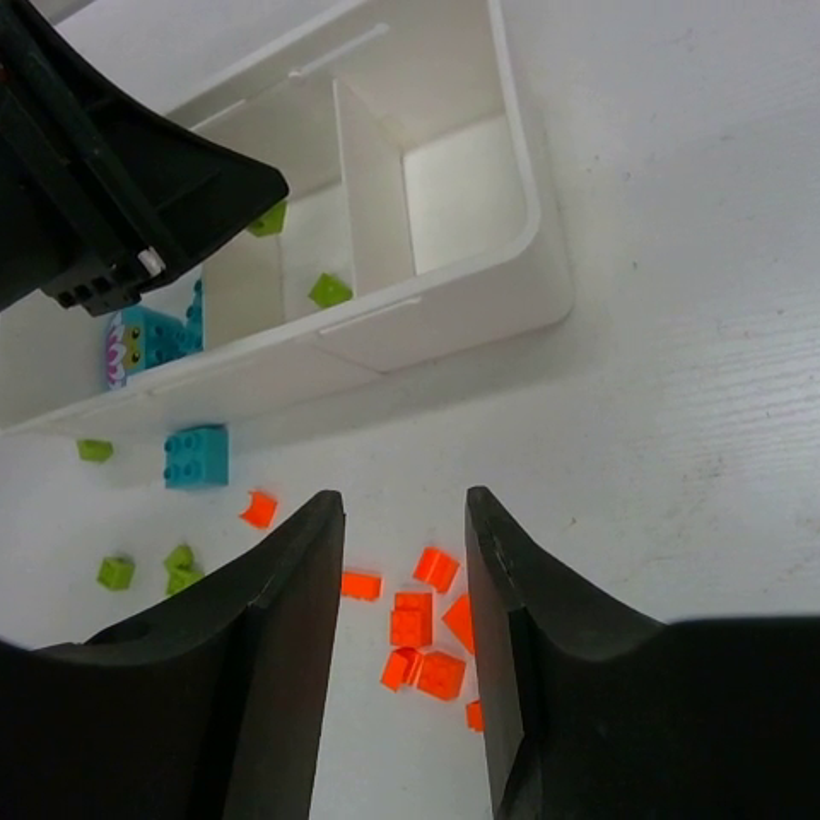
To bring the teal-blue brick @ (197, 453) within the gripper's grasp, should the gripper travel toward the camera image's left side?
yes
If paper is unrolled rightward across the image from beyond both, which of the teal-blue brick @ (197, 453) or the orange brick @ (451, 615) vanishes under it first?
the teal-blue brick
